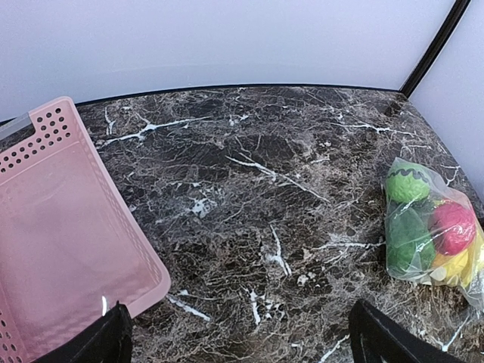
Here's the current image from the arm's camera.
Question: How far in the gripper's pointing direction does the green ball at (407,183) lie beyond the fingertips? Reply in plain English.
Answer: Approx. 10 in.

Question: Is it a move to the right to line the TCP up with the green ball at (407,183)?
Answer: yes

